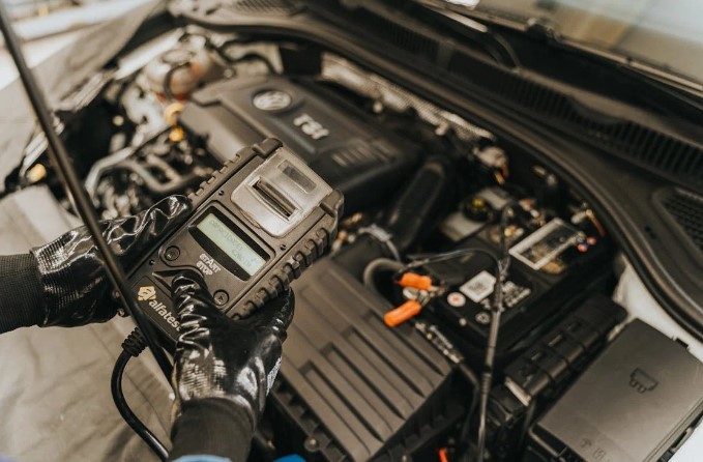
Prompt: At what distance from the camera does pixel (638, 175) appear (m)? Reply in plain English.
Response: Approximately 1.27 metres.

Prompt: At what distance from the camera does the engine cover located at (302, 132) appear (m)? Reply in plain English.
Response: Approximately 1.46 metres.

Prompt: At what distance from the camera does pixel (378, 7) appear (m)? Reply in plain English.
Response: Approximately 1.54 metres.

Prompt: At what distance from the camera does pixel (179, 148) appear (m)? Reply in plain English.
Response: Approximately 1.59 metres.

